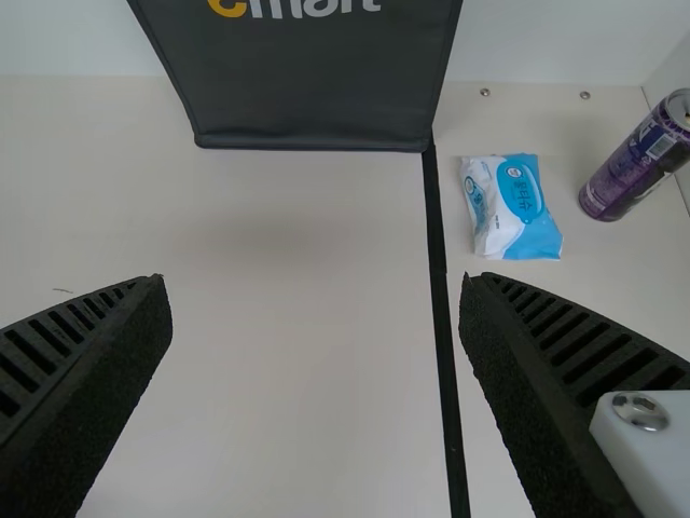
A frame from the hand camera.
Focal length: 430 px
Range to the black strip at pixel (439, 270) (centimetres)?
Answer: 47.3 centimetres
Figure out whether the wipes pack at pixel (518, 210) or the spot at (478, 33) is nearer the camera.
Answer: the wipes pack at pixel (518, 210)
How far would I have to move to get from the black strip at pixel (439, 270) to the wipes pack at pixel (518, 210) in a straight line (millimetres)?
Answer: 103 millimetres
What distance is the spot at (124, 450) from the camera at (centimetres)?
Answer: 39.1 centimetres
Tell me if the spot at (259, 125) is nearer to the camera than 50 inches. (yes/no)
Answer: yes
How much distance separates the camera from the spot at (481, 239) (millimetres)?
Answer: 458 millimetres
